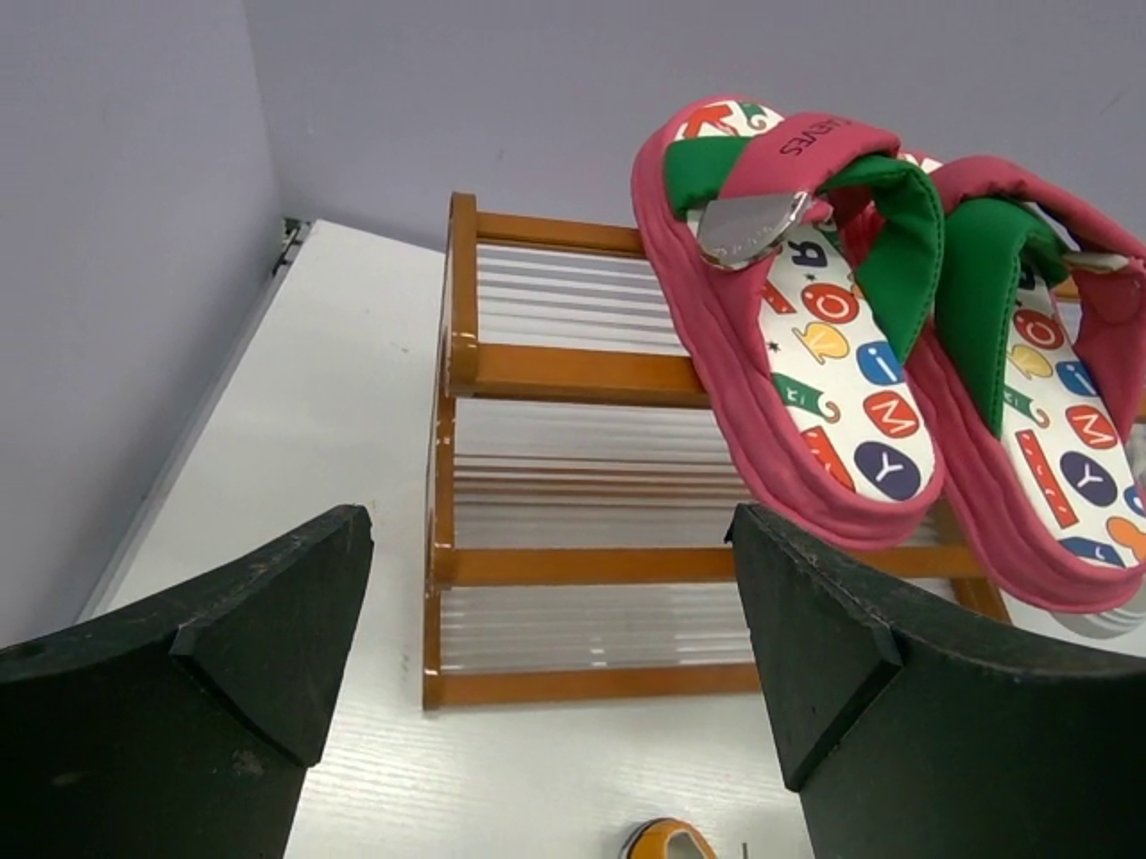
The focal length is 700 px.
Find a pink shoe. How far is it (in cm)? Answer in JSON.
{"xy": [797, 349], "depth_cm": 29.0}
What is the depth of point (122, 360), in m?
0.496
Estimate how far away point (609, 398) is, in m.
0.314
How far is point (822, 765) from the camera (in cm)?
9.9
